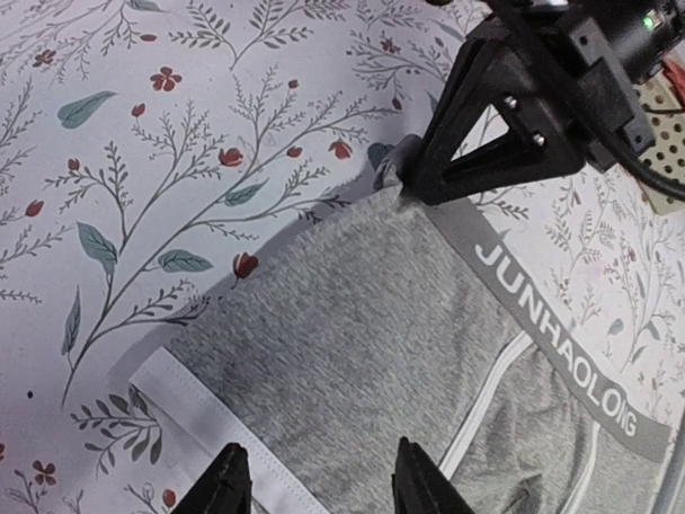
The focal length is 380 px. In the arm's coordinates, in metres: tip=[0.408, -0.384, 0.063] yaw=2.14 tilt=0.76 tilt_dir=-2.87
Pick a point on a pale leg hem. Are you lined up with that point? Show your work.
Pale leg hem: pixel (228, 434)
Where the gripper would land if lowered vertically: (286, 430)
Gap right in the picture ≈ -0.023 m
Gap up in the picture ≈ -0.002 m
Picture right, in the arm's axes = (cos(yaw), sin(yaw)) = (cos(2.14), sin(2.14)) = (-0.539, 0.842)
Picture up, in the arm's axes = (-sin(yaw), cos(yaw)) = (-0.842, -0.539)
Move = gap right · picture right + gap up · picture up = -0.023 · (-0.539, 0.842) + (-0.002) · (-0.842, -0.539) = (0.014, -0.018) m
New position = tip + move = (0.408, -0.384) + (0.014, -0.018) = (0.422, -0.402) m
Length of the move = √(0.014² + (-0.018)²) = 0.023 m
Lined up (within 0.02 m)? 0.023 ≥ 0.02, so no
